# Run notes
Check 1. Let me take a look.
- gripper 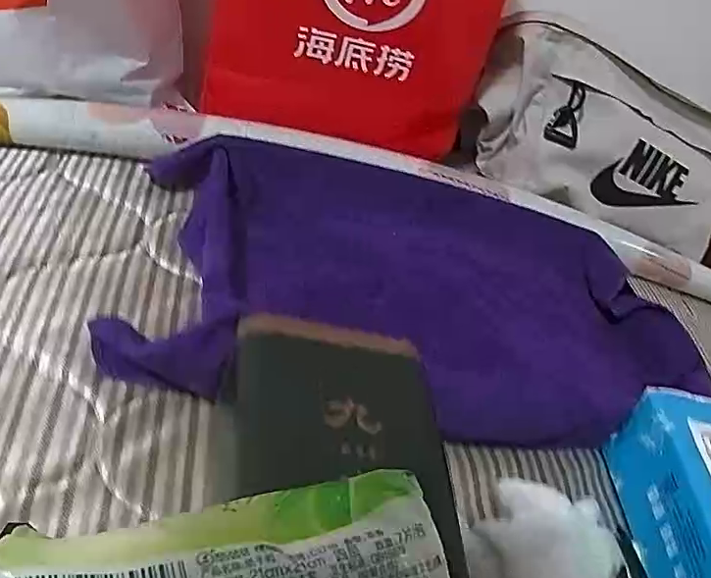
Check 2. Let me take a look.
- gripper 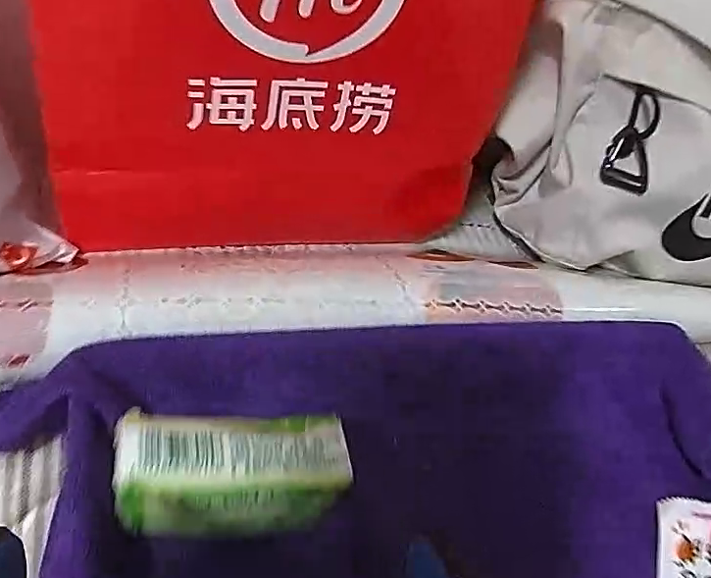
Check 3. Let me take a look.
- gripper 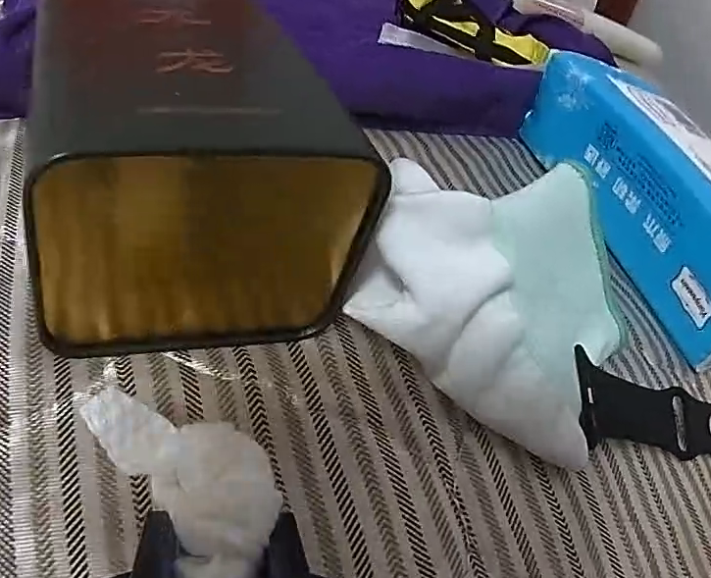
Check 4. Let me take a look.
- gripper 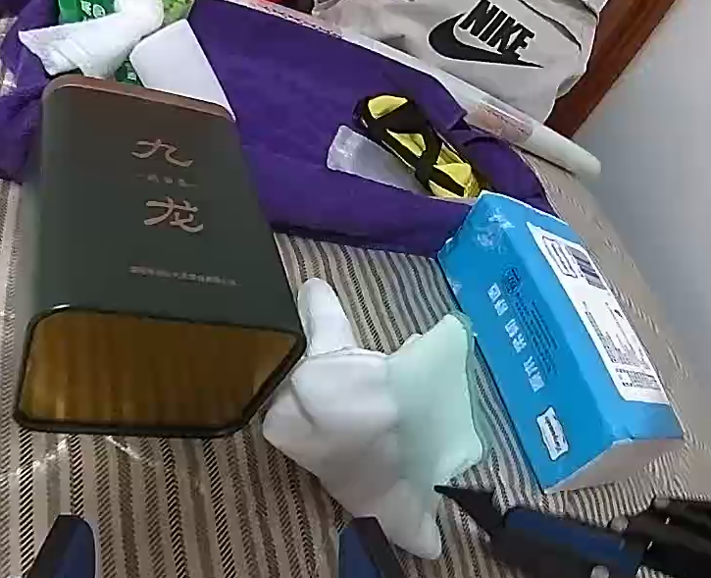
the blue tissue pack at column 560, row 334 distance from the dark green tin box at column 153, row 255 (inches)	7.9
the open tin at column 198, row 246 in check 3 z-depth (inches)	5.2
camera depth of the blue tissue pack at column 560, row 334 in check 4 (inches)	11.1
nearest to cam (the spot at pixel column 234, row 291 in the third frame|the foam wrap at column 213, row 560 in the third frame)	foam wrap at column 213, row 560 in the third frame
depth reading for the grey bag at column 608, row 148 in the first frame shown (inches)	20.6
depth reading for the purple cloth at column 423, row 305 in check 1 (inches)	14.9
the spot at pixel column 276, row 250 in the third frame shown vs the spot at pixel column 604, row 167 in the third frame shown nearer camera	spot at pixel column 276, row 250 in the third frame shown
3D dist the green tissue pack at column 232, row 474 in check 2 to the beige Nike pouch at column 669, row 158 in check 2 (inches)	12.4
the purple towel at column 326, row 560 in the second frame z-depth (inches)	8.3
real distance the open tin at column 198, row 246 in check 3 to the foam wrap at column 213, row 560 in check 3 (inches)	2.7
